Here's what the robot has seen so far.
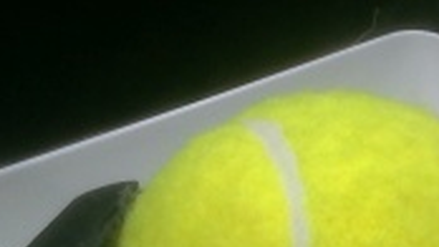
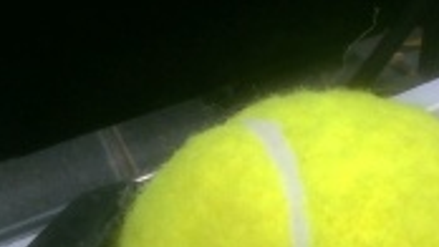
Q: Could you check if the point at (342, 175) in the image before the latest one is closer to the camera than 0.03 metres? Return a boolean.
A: False
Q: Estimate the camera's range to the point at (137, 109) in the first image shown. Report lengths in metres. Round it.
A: The camera is 1.26 metres from the point at (137, 109) in the first image shown.
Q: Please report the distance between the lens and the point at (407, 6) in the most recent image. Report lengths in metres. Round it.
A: Its depth is about 1.37 metres.
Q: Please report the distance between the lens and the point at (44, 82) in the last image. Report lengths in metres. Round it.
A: Maybe 1.12 metres.
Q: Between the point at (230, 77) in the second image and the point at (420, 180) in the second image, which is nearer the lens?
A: The nearer one is the point at (420, 180) in the second image.
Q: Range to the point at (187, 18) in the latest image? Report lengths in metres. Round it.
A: Depth: 1.16 metres.
